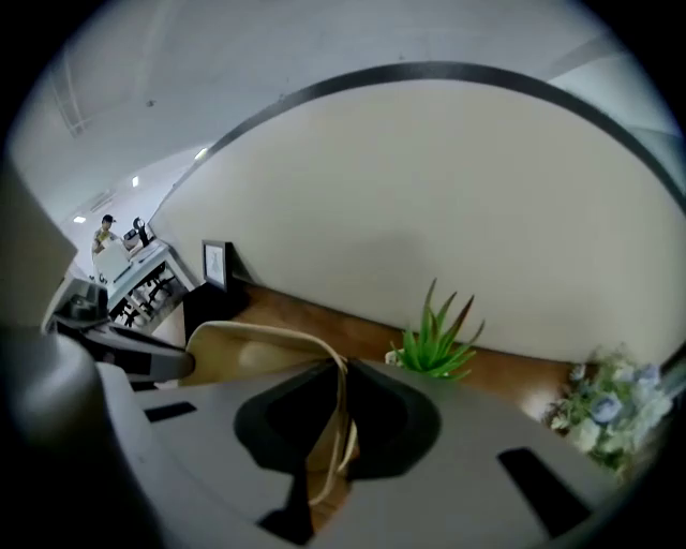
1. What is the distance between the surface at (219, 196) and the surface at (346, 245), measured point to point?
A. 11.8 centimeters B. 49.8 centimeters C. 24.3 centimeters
C. 24.3 centimeters
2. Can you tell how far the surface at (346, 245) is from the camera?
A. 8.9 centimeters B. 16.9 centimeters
B. 16.9 centimeters
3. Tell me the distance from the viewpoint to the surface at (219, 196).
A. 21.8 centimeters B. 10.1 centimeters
A. 21.8 centimeters
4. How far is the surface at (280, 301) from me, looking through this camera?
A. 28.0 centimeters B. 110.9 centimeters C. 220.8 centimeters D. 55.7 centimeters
A. 28.0 centimeters
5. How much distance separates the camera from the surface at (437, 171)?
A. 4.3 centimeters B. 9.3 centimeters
B. 9.3 centimeters
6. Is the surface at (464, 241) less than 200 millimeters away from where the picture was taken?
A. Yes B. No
A. Yes
